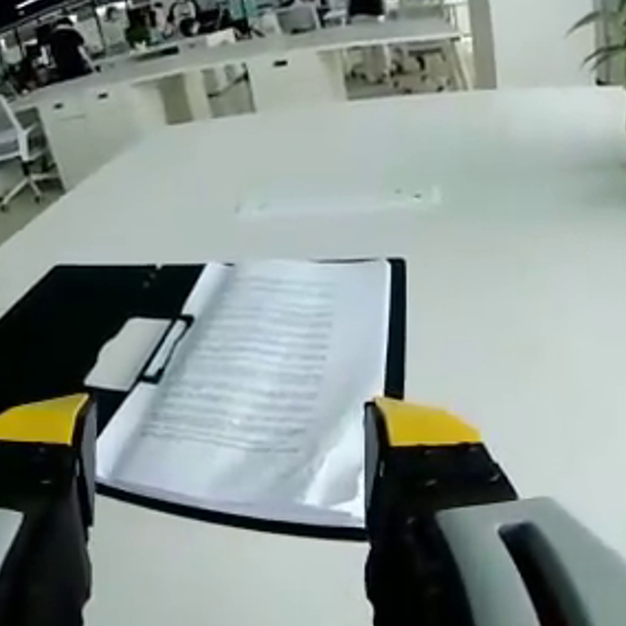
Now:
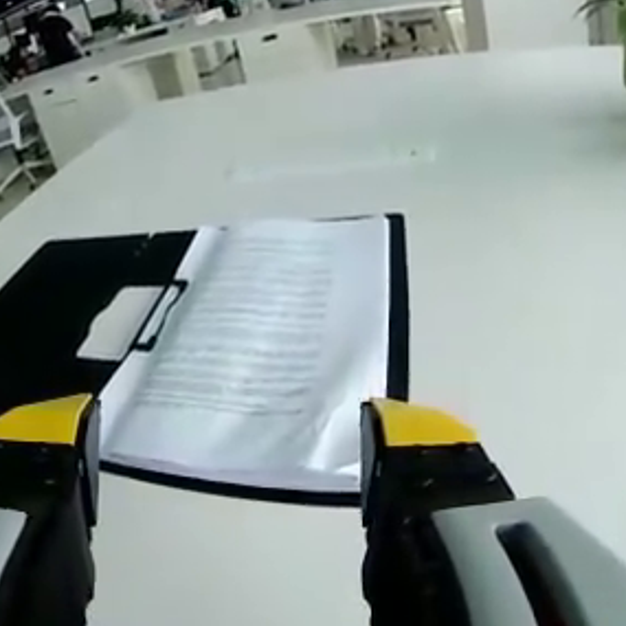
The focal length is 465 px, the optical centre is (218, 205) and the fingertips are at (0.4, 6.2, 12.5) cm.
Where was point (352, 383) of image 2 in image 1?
[349, 424]
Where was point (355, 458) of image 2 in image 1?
[349, 495]
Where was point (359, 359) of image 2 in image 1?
[356, 401]
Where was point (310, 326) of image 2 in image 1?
[312, 367]
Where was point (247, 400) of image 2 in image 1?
[249, 437]
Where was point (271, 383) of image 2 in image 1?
[272, 421]
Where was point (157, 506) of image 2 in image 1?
[160, 532]
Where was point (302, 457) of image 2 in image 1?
[299, 494]
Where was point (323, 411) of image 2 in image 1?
[320, 452]
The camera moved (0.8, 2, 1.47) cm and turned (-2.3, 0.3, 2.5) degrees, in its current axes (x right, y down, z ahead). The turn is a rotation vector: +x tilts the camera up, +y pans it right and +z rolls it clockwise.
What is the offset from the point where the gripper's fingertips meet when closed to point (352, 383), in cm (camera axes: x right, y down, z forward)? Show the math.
Same point in image 1: (349, 424)
Lens distortion: too large to triangulate
Depth ~ 28.5 cm
Right of the camera ~ 8.9 cm
Down from the camera ~ 11.8 cm
From the fingertips = (right, down, depth) - fingertips = (8.9, 11.8, 28.5) - (0.4, 6.2, 12.5) = (8.5, 5.6, 16.0) cm
Between the fingers? no
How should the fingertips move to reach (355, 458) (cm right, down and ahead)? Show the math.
Same point in image 1: (349, 495)
Lens distortion: too large to triangulate
Depth ~ 23.3 cm
Right of the camera ~ 8.0 cm
Down from the camera ~ 14.7 cm
From the fingertips = (right, down, depth) - fingertips = (8.0, 14.7, 23.3) - (0.4, 6.2, 12.5) = (7.6, 8.5, 10.8) cm
Between the fingers? no
